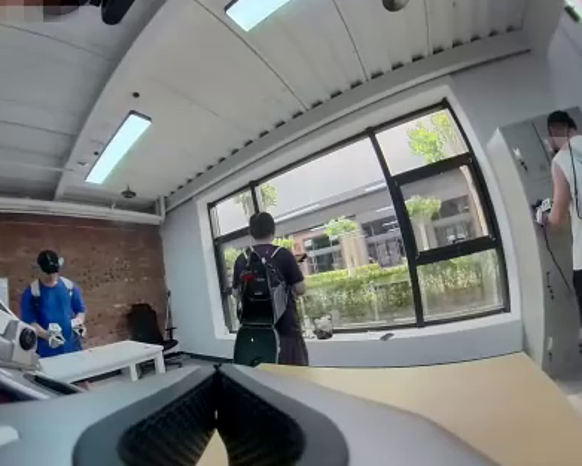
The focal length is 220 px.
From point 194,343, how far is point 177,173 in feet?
8.541

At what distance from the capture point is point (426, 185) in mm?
2219

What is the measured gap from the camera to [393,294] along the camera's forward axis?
229.7cm

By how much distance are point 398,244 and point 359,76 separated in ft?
5.490

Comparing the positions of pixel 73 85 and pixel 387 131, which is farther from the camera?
pixel 387 131

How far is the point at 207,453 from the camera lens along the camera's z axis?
34.2 cm

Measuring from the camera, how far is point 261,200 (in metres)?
3.041

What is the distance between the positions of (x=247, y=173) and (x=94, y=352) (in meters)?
2.547

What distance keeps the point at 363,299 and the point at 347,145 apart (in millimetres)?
1705

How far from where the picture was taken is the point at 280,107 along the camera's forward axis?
2.209 m

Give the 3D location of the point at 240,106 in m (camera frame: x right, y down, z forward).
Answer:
(-0.429, -1.243, 2.018)

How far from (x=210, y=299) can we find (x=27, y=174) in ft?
9.665

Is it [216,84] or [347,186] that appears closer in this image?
[216,84]

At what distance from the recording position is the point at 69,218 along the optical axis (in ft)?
6.985

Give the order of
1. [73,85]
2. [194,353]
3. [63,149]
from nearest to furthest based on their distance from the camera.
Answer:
1. [73,85]
2. [63,149]
3. [194,353]

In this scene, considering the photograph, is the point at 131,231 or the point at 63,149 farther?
the point at 131,231

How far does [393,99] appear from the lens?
82.32 inches

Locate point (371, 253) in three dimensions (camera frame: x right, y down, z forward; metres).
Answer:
(0.861, 0.209, 2.434)

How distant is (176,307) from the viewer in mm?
3201

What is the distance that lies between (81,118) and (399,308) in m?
3.571

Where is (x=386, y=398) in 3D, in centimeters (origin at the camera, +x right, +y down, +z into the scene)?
(29.4, 44.2, 53.9)

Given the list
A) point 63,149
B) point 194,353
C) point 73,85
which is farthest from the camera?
point 194,353

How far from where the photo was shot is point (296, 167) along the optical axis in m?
2.829
